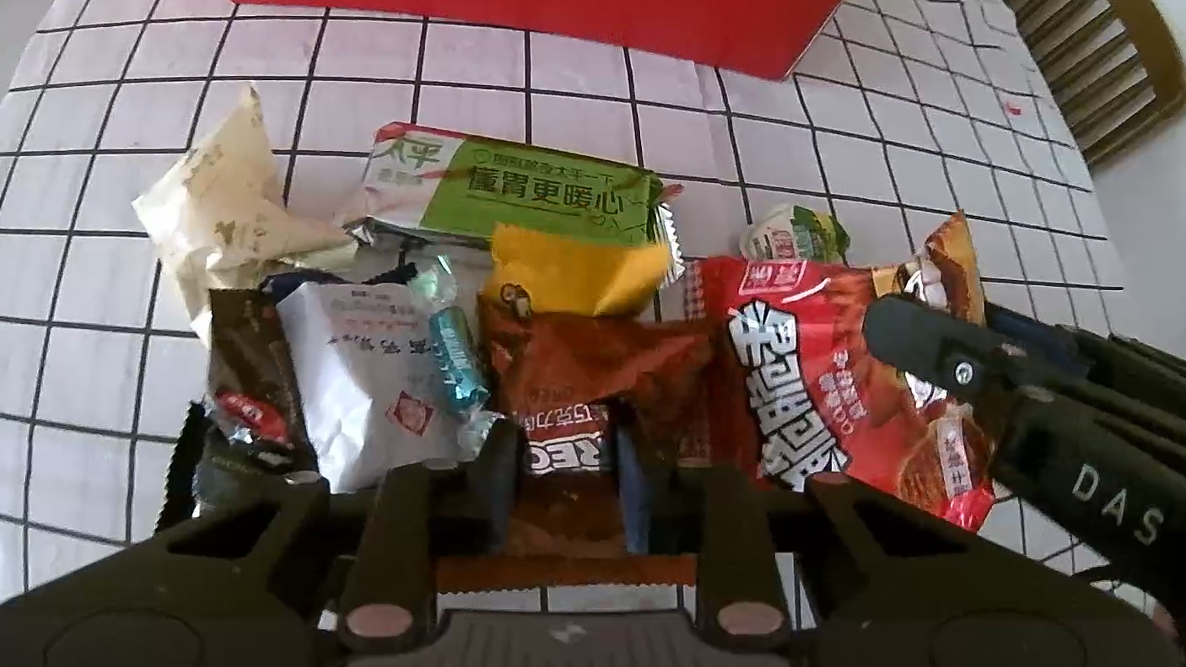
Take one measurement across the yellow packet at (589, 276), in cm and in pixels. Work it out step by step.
Real span ≈ 5.2 cm
Edge pixels: (494, 264), (658, 285)
Apparent span = √((658 − 494)² + (285 − 264)²) = 165 px
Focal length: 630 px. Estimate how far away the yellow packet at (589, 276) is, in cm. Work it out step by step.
Distance from the camera = focal length × real span ÷ apparent span = 630 × 5.2 ÷ 165 = 19.9 cm
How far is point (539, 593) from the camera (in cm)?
18.7
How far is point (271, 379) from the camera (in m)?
0.159
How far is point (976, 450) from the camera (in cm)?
14.0
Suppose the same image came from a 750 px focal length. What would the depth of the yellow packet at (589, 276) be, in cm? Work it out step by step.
Distance from the camera = focal length × real span ÷ apparent span = 750 × 5.2 ÷ 165 = 23.6 cm
